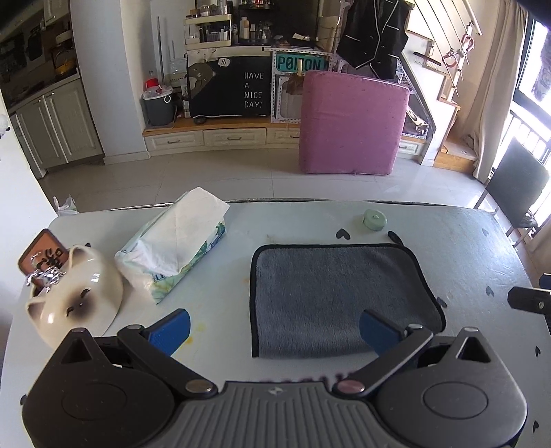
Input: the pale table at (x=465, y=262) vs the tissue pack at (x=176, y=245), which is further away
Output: the pale table
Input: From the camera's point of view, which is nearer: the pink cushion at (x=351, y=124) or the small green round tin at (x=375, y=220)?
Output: the small green round tin
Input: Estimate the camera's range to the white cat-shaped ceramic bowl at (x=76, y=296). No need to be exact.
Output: 26 cm
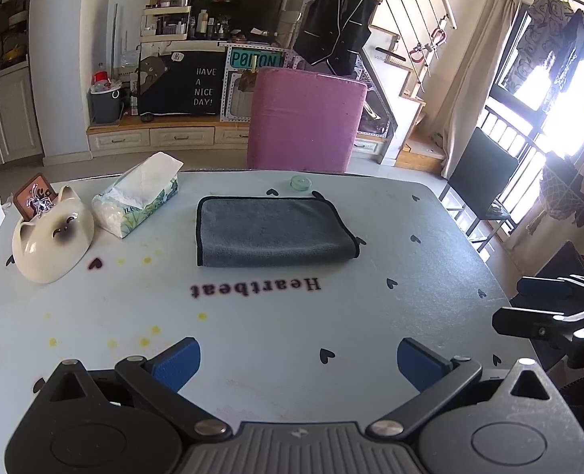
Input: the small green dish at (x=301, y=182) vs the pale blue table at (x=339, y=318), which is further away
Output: the small green dish
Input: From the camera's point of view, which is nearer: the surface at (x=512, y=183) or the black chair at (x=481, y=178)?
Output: the black chair at (x=481, y=178)
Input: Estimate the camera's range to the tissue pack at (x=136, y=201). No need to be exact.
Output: 50 cm
